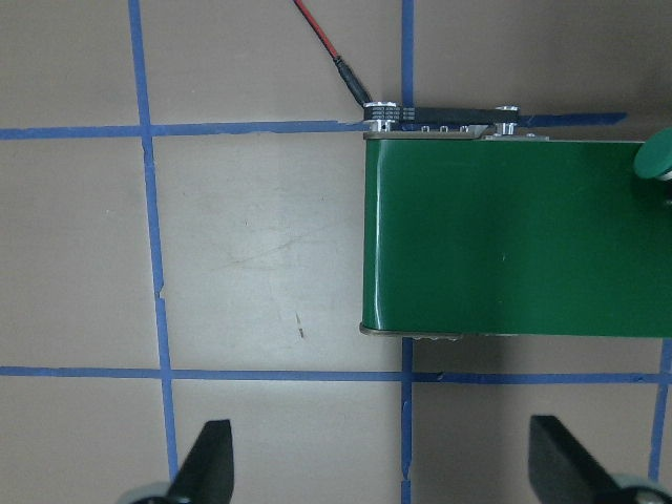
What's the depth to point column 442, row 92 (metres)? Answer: Its depth is about 0.423 m.
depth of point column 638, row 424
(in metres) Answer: 0.466 m.
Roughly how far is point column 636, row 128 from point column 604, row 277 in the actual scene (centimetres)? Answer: 14.4 cm or so.
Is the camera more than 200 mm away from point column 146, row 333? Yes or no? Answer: Yes
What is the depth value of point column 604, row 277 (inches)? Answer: 14.7 in or so.
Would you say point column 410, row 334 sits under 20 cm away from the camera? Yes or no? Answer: No
